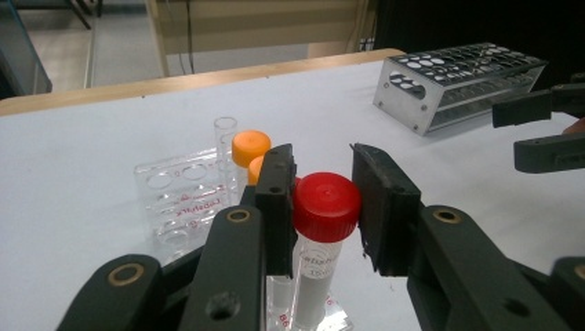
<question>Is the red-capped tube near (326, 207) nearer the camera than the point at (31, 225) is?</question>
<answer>Yes.</answer>
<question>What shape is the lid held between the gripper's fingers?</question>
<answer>It is a short, round cylinder with a flat top.</answer>
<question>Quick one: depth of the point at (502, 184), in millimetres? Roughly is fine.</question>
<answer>336 mm.</answer>
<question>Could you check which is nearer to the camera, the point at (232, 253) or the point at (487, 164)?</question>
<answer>The point at (232, 253).</answer>
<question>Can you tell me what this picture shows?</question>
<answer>A black gripper is closing around a red-capped clear tube on a white table, with orange-capped tubes, a clear rack and a metal rack nearby.</answer>
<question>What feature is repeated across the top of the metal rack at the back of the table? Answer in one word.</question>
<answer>Holes</answer>
